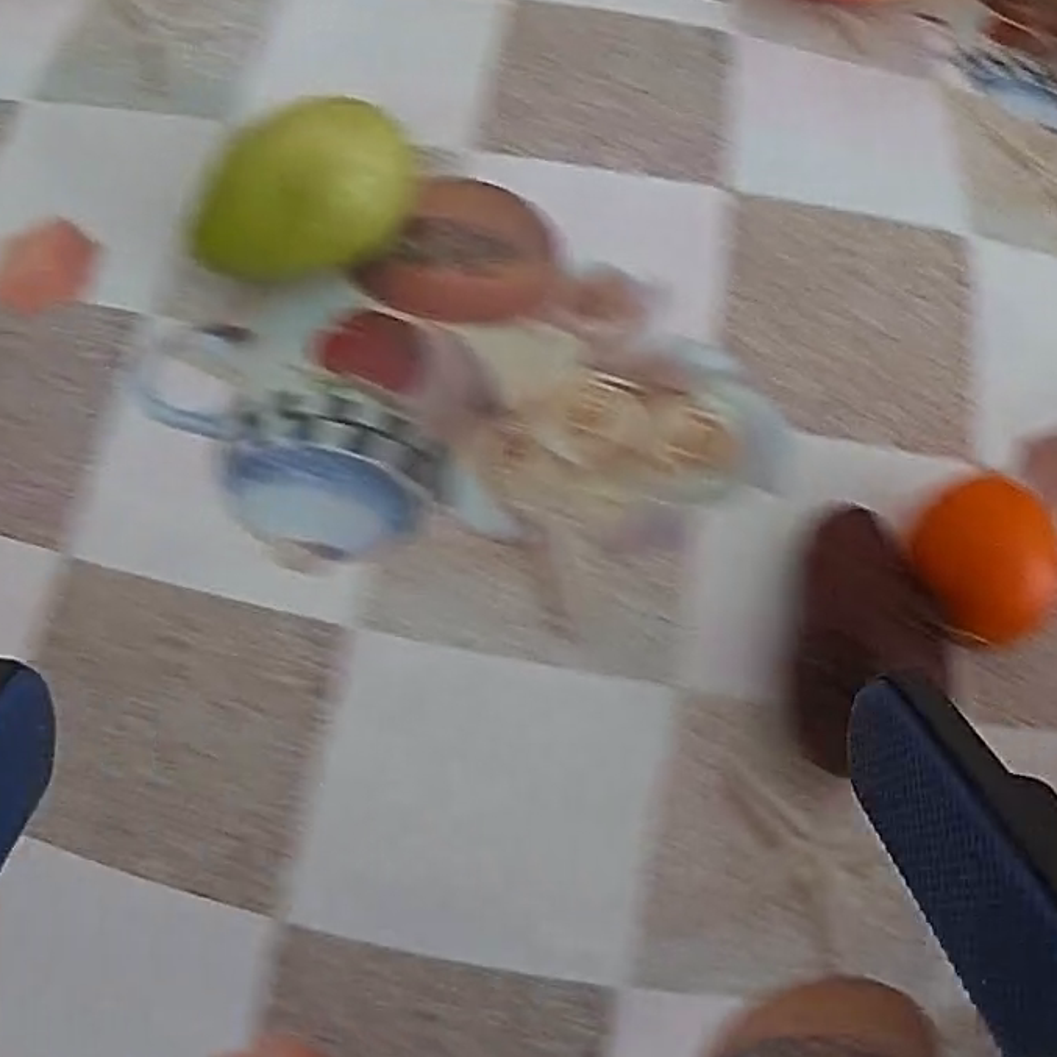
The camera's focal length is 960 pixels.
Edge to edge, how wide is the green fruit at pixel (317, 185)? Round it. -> About 0.05 metres.
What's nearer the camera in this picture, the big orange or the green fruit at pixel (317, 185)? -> The big orange.
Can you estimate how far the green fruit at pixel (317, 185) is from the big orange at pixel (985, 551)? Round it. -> About 0.16 metres.
